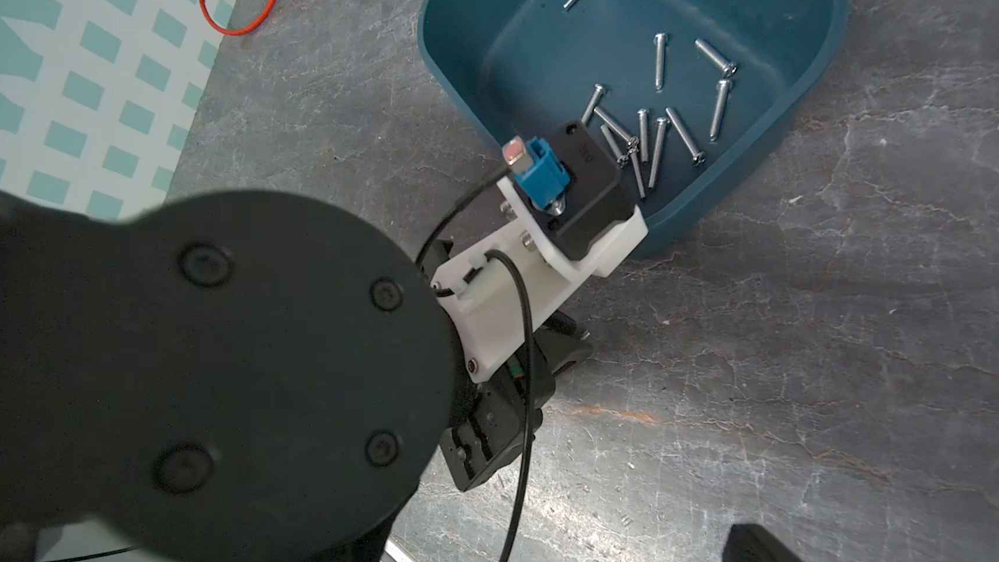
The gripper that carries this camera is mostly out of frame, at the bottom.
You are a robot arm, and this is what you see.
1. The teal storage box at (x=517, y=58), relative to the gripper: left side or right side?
left
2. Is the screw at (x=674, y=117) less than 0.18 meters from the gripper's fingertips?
no
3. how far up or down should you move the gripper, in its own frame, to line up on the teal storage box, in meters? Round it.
0.13 meters up
